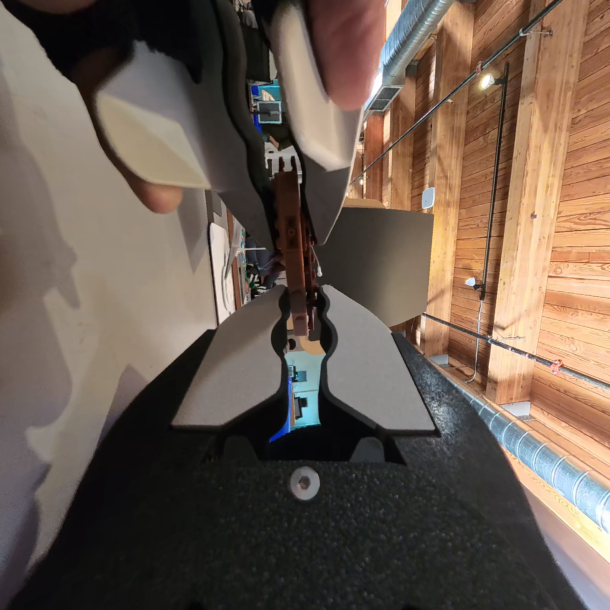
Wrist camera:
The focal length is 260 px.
Q: Taking 0.2 m as the threshold, is pixel (331, 134) beyond it from the camera?
1: No
2: Yes
A: 1
Q: So how much further back is pixel (150, 358) than pixel (370, 351), then?
1: 0.102 m
2: 0.203 m
3: 0.051 m
A: 1
Q: Less than 2 m between the lens and pixel (448, 138)?
1: No
2: Yes
A: 1
Q: How far are pixel (432, 552) and pixel (567, 516) from each other?
1: 0.616 m
2: 2.929 m
3: 1.036 m
4: 1.742 m
A: 2
Q: Tell me whether pixel (506, 58) is closer to the camera than pixel (567, 516).
1: No
2: Yes
A: 1
Q: How far off is pixel (370, 351) from pixel (448, 138)?
1: 8.663 m
2: 4.199 m
A: 2
